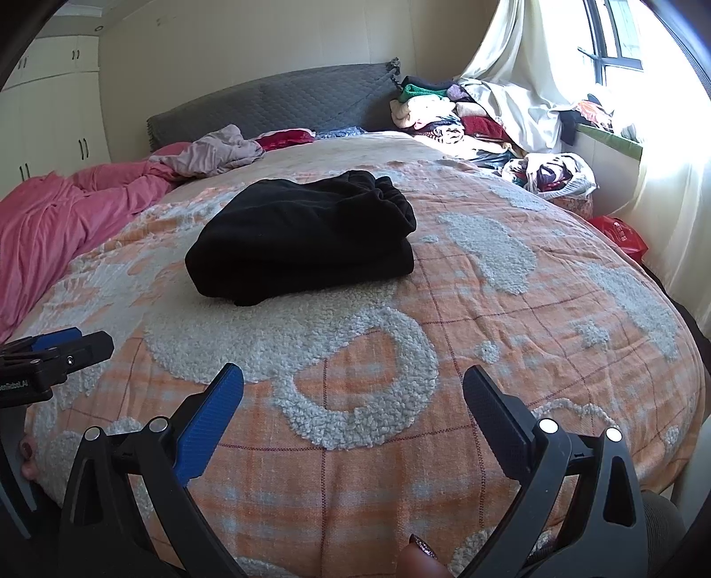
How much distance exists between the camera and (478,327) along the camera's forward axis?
0.172 meters

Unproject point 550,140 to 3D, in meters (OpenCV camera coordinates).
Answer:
(1.257, -0.966, 1.199)

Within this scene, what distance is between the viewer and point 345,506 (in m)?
0.098

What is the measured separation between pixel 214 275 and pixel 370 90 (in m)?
2.105

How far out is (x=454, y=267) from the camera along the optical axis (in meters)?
0.223

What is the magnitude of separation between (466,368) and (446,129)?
163.2 centimetres

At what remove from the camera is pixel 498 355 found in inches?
5.84

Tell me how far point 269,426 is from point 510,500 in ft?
0.432

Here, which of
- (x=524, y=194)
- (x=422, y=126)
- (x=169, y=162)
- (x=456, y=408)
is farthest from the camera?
(x=422, y=126)

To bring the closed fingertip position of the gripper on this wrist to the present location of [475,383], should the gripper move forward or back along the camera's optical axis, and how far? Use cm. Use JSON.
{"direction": "back", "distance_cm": 3.7}

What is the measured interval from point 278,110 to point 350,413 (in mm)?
2200

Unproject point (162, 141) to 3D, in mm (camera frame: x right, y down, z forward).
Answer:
(-1645, -1292, 1653)

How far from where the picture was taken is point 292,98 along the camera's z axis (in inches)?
65.33

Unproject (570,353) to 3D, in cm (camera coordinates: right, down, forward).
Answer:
(14.5, 4.1, 13.6)

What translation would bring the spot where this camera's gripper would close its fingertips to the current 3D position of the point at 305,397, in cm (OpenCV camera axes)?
(-2.8, 2.5, 1.8)

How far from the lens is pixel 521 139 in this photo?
127.5cm

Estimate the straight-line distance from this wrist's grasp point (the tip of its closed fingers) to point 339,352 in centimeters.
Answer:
4.3

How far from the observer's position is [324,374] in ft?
0.522

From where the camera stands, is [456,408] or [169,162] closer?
[456,408]

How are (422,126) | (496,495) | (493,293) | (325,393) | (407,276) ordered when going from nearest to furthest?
(496,495) < (325,393) < (493,293) < (407,276) < (422,126)

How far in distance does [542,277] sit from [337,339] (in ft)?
0.634

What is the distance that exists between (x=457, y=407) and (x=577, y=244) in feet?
0.918

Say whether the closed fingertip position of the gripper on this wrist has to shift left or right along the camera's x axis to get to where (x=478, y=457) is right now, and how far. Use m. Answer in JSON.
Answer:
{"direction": "right", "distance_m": 0.059}

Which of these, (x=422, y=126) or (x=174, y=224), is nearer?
(x=174, y=224)

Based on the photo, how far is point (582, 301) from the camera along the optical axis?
0.175 m

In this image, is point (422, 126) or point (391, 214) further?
point (422, 126)

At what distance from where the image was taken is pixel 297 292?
22.1 cm
